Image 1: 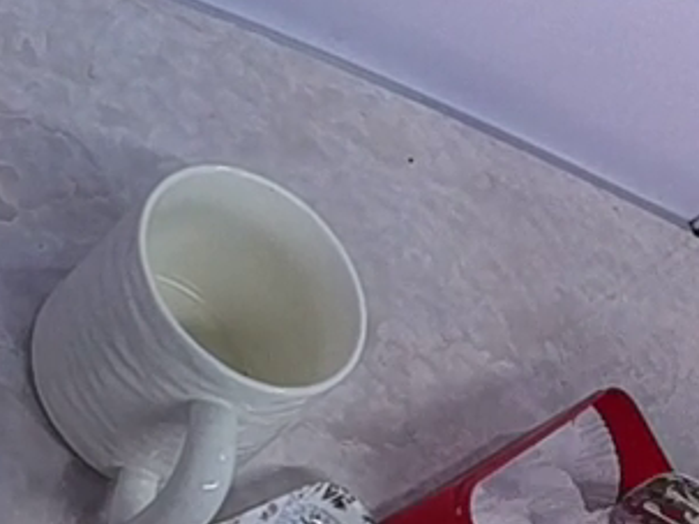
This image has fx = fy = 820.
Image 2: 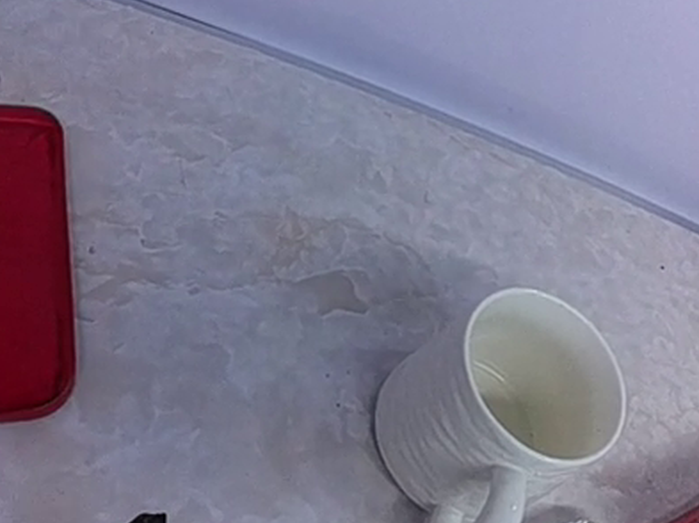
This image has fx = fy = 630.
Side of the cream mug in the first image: left.
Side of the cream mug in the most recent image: right.
